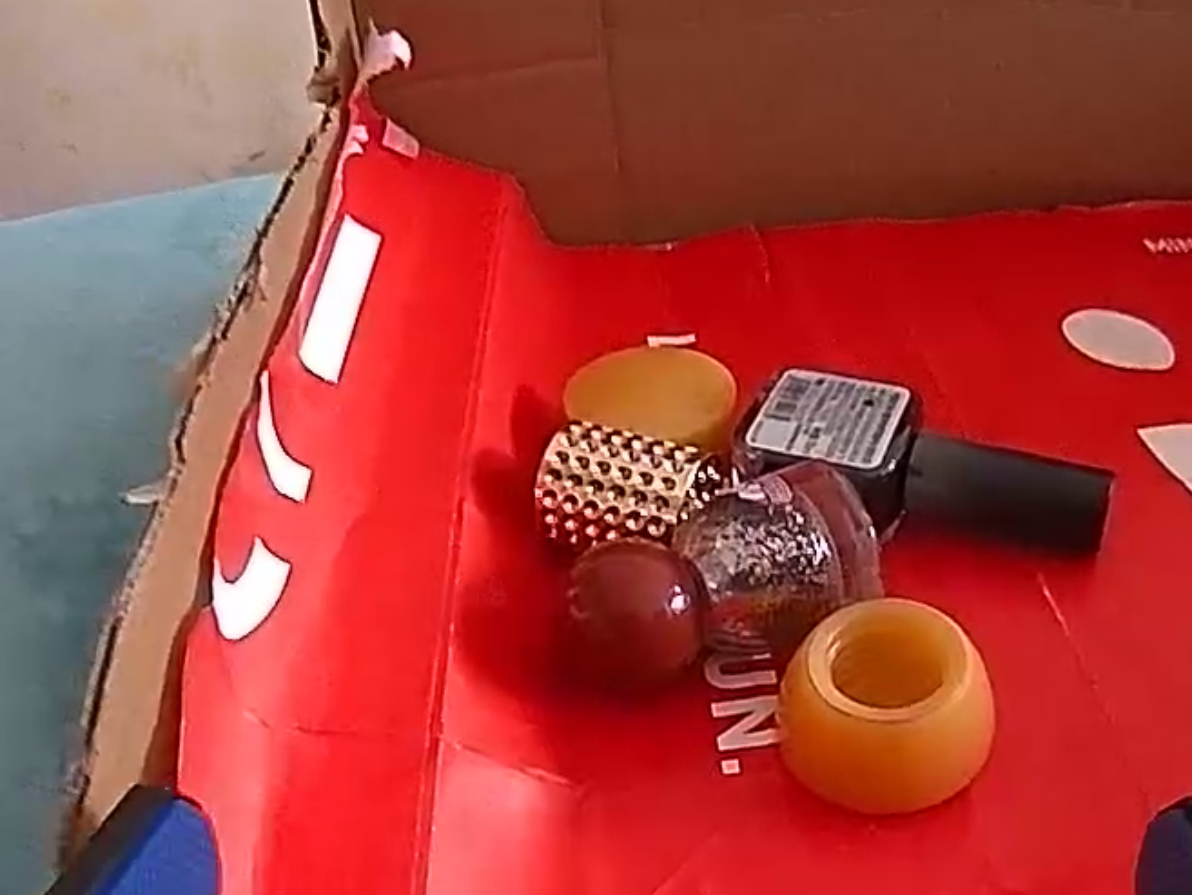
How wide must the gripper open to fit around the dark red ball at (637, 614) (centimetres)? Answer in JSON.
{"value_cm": 2.3}
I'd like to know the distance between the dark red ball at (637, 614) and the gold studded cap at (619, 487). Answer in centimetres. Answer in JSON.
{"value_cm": 3.2}
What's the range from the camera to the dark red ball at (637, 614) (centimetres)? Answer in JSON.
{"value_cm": 18.5}
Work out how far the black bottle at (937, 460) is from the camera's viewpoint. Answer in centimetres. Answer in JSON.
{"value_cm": 21.7}
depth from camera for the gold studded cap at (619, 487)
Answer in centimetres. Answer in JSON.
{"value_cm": 20.9}
